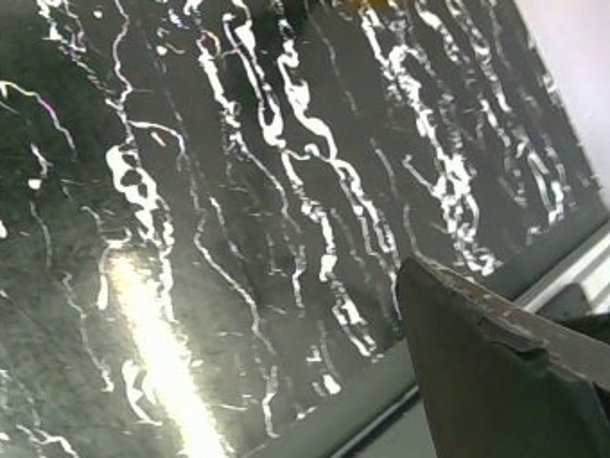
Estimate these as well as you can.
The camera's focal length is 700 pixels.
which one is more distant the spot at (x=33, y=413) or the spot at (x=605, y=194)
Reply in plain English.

The spot at (x=605, y=194) is the more distant one.

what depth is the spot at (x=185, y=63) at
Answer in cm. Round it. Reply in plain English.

It's roughly 47 cm from the lens.

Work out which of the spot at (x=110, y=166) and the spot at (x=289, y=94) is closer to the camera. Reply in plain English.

Going with the spot at (x=110, y=166).

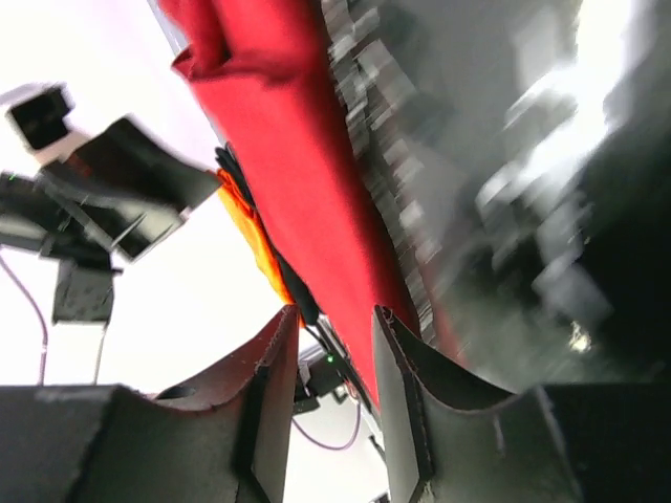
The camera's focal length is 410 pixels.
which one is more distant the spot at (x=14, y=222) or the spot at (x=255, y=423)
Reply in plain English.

The spot at (x=14, y=222) is the more distant one.

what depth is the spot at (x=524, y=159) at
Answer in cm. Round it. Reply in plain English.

It's roughly 7 cm from the lens.

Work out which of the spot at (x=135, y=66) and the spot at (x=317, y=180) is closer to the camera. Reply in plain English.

Going with the spot at (x=317, y=180).

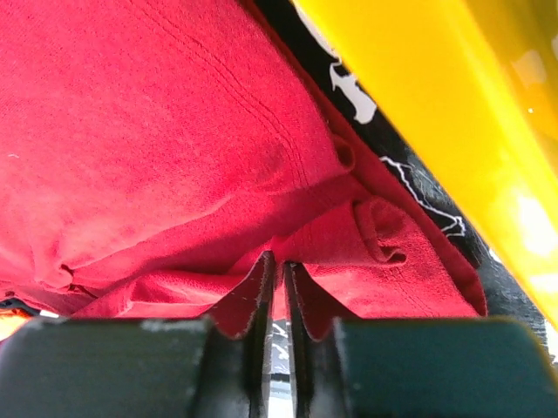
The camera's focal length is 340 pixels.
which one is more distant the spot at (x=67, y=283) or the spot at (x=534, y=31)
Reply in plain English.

The spot at (x=67, y=283) is the more distant one.

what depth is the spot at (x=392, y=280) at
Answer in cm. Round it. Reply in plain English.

It's roughly 16 cm from the lens.

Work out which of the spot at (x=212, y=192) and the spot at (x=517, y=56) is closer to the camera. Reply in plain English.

Going with the spot at (x=517, y=56).

